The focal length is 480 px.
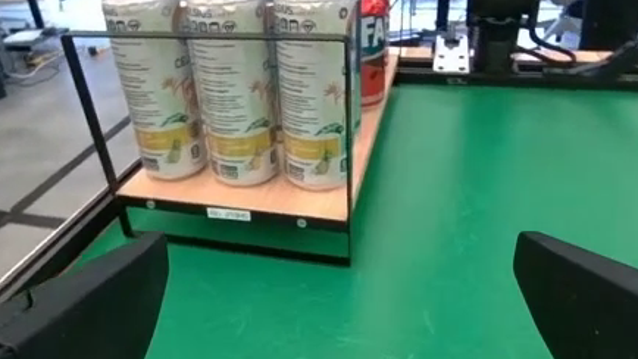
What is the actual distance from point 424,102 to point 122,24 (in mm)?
430

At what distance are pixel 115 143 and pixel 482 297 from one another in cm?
206.7

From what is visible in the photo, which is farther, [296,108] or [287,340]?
[296,108]

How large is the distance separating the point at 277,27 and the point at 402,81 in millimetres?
426

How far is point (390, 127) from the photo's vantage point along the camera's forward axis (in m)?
0.596

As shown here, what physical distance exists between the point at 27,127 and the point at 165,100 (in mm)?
2488

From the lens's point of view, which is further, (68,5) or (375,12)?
(68,5)

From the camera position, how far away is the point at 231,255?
396 mm

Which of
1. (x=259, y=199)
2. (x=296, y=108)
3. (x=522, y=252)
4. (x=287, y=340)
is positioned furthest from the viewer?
(x=259, y=199)

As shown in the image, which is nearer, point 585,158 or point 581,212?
point 581,212

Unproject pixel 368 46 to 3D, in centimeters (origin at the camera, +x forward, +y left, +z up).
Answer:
(48.3, -4.9, 13.5)

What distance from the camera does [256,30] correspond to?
334 millimetres

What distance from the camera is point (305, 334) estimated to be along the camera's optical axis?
323mm

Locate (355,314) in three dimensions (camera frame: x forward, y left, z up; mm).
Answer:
(337, -25, -94)

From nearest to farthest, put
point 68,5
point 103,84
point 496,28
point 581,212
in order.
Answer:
point 581,212 → point 496,28 → point 103,84 → point 68,5

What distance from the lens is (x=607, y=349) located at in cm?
8.2

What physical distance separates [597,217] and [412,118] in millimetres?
254

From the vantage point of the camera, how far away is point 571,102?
634 millimetres

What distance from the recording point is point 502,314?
1.092ft

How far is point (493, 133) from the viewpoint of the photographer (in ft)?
1.856

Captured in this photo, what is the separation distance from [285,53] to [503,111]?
38.5 centimetres

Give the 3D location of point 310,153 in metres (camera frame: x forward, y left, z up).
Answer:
(0.368, 0.007, 0.020)

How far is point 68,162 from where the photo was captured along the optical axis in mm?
2064
